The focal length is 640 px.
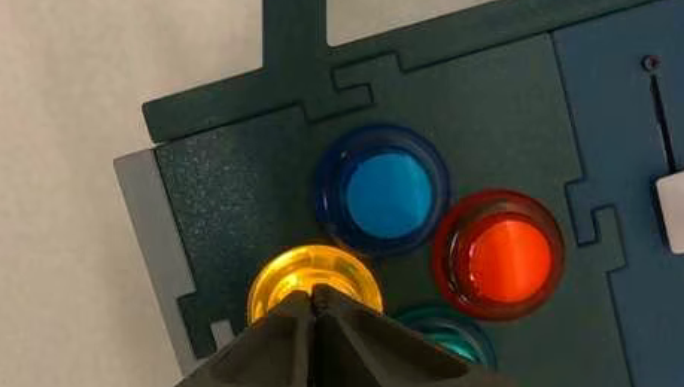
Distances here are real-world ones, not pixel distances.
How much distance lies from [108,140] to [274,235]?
4.22 inches

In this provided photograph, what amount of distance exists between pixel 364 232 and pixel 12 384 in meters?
0.171

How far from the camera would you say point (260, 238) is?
154 mm

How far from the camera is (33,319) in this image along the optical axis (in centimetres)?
23.3

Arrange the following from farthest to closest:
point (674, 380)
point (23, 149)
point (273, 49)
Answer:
point (23, 149) > point (674, 380) > point (273, 49)

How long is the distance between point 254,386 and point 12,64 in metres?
0.189

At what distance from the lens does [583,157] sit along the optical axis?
0.530ft

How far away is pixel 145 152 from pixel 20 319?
5.01 inches

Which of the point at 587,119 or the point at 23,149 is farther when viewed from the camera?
the point at 23,149

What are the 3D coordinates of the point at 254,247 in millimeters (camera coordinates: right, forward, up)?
(-22, 154, -13)

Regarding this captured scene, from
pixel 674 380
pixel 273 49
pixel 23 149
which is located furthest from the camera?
pixel 23 149

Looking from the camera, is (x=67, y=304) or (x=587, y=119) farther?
(x=67, y=304)

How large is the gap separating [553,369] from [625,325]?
0.021 m

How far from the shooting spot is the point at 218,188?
15.1 centimetres

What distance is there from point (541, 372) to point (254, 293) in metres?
0.076

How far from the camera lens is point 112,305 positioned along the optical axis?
0.775ft

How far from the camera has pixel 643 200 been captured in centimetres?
16.5

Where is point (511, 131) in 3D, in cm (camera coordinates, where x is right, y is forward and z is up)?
(4.1, 15.8, 1.5)

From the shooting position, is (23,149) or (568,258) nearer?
(568,258)

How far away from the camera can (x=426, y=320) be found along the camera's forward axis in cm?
15.9

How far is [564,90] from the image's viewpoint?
0.159 m

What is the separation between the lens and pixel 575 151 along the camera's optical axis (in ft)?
0.529

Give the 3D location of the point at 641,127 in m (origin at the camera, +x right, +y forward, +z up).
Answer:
(0.073, 0.162, 0.016)
